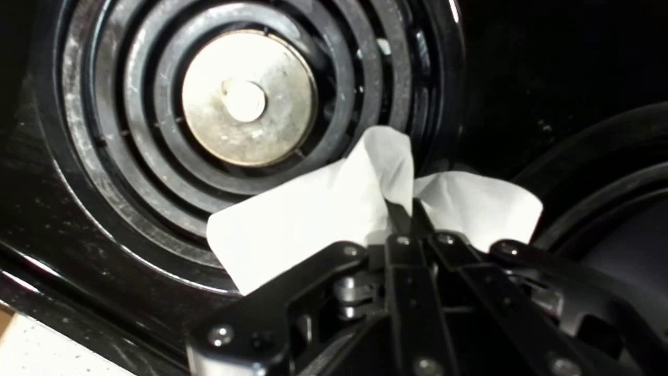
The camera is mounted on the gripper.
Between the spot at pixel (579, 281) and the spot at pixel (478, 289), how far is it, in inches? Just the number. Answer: 1.3
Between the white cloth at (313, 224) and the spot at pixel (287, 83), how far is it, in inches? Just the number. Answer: 2.4
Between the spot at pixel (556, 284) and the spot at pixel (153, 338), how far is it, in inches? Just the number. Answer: 7.1
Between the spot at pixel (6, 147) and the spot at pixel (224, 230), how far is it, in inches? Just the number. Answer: 4.1
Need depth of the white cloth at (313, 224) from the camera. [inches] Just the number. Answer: 6.7
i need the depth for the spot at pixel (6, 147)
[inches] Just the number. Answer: 6.7
